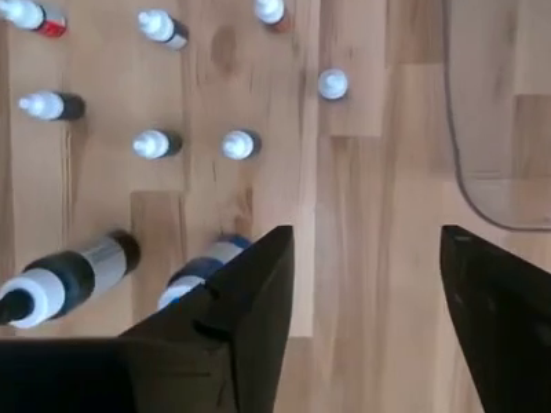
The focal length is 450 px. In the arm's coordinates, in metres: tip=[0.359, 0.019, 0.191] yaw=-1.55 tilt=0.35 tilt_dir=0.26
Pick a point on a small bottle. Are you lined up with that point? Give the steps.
Small bottle: pixel (33, 15)
Spot straight below the gripper: (369, 187)
Offset right in the picture ≈ -0.212 m
Offset up in the picture ≈ 0.108 m
Picture right, in the arm's axes = (cos(yaw), sin(yaw)) = (cos(-1.55), sin(-1.55)) = (0.021, -1.000)
Picture up, in the arm's axes = (-sin(yaw), cos(yaw)) = (1.000, 0.021)
Move = offset right × picture right + offset up × picture up = -0.212 × (0.021, -1.000) + 0.108 × (1.000, 0.021) = (0.104, 0.214) m
Target = tip + move = (0.359, 0.019) + (0.104, 0.214) = (0.463, 0.233) m
Length of the move = √(0.104² + 0.214²) = 0.238 m
Lined up (within 0.02 m)? 0.238 ≥ 0.02, so no
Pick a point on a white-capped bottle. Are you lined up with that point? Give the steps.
White-capped bottle: pixel (51, 105)
Spot straight below the gripper: (369, 187)
Offset right in the picture ≈ -0.200 m
Offset up in the picture ≈ 0.052 m
Picture right, in the arm's axes = (cos(yaw), sin(yaw)) = (cos(-1.55), sin(-1.55)) = (0.021, -1.000)
Picture up, in the arm's axes = (-sin(yaw), cos(yaw)) = (1.000, 0.021)
Move = offset right × picture right + offset up × picture up = -0.200 × (0.021, -1.000) + 0.052 × (1.000, 0.021) = (0.048, 0.201) m
Target = tip + move = (0.359, 0.019) + (0.048, 0.201) = (0.407, 0.220) m
Length of the move = √(0.048² + 0.201²) = 0.207 m
Lined up (within 0.02 m)? 0.207 ≥ 0.02, so no
